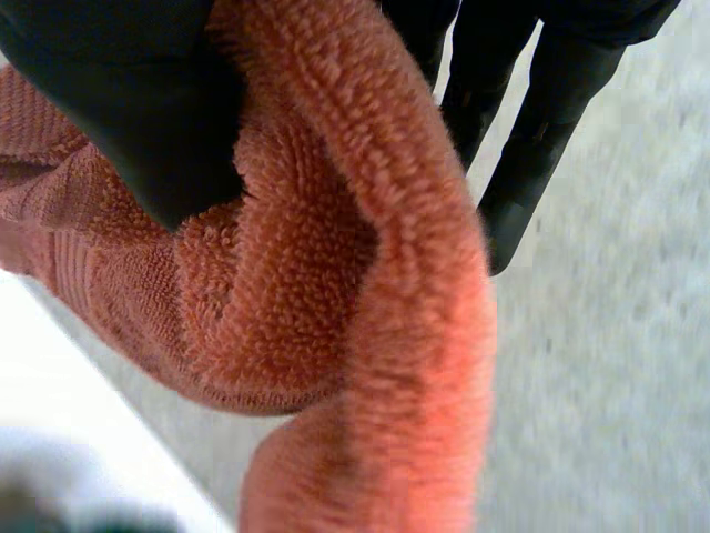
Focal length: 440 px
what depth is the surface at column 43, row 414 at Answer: 35.2 cm.
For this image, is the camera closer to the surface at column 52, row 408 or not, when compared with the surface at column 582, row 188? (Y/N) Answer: Y.
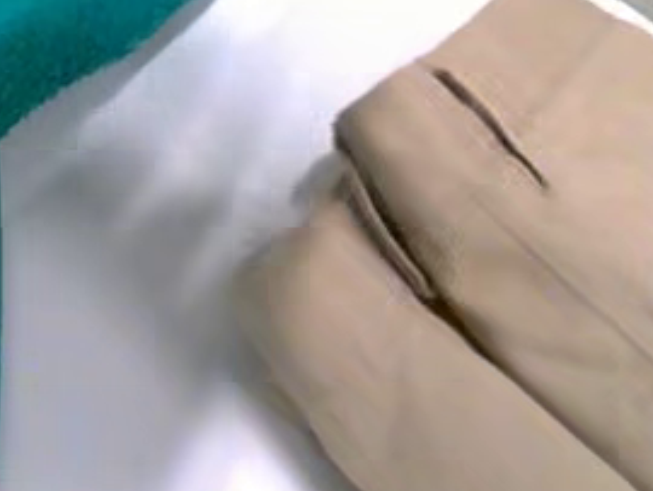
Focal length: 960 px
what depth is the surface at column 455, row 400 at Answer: 23.2 cm.
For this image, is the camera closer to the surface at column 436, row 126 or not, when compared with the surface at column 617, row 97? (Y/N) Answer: Y.
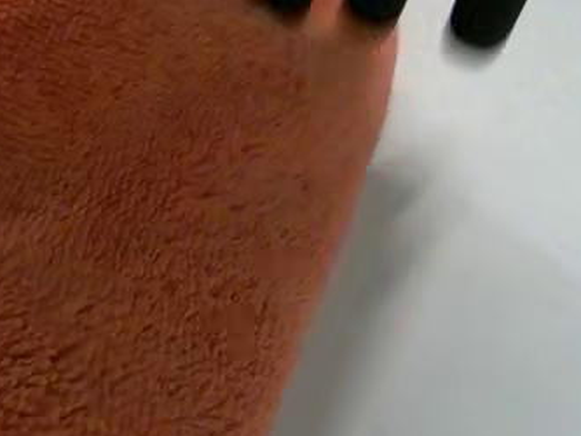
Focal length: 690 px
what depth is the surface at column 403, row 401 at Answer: 15.8 cm.
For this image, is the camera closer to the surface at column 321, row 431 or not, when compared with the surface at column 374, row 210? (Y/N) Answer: Y.
